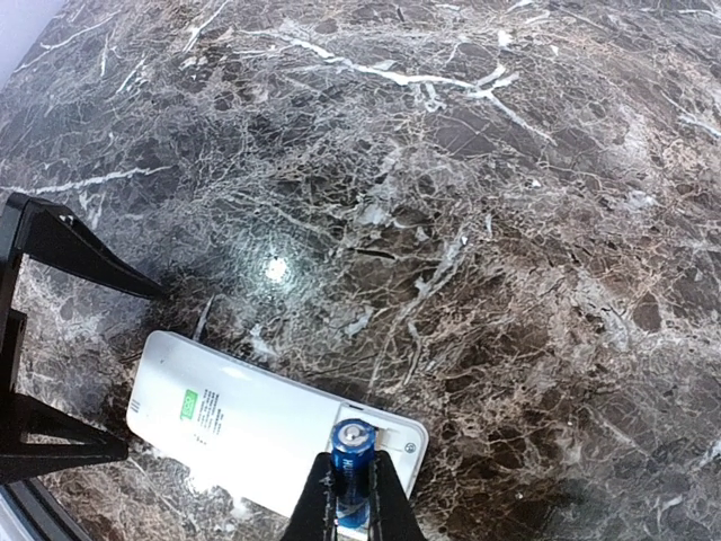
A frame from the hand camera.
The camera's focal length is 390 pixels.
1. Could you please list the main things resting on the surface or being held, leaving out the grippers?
A white remote and a blue battery
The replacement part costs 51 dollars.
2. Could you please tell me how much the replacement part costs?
51 dollars
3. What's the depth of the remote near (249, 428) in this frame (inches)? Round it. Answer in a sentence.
The range from the camera to the remote near (249, 428) is 6 in.
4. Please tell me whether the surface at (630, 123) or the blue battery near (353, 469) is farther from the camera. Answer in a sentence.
Of the surface at (630, 123) and the blue battery near (353, 469), the one farther from the camera is the surface at (630, 123).
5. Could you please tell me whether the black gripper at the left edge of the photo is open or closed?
The gripper at the left edge is open.
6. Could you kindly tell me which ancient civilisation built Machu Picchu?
The Inca
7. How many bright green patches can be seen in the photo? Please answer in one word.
One
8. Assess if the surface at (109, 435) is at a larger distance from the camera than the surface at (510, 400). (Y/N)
Y
